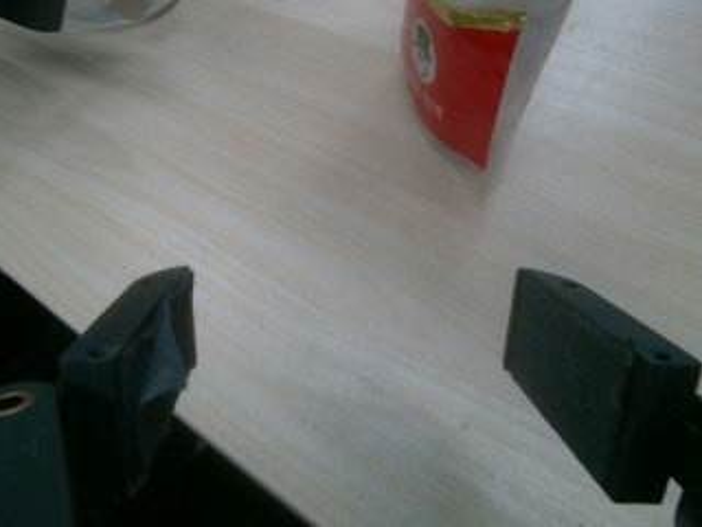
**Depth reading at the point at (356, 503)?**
Around 125 millimetres.

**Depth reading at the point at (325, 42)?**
It's about 243 millimetres away.

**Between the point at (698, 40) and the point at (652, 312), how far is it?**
About 158 millimetres, straight-line.

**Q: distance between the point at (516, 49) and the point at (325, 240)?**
Around 85 millimetres.

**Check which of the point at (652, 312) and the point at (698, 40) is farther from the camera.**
The point at (698, 40) is more distant.

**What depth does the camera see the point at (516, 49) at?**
Depth: 146 millimetres.

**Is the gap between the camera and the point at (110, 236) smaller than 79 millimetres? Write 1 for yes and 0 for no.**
0

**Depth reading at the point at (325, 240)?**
Somewhere near 173 millimetres.

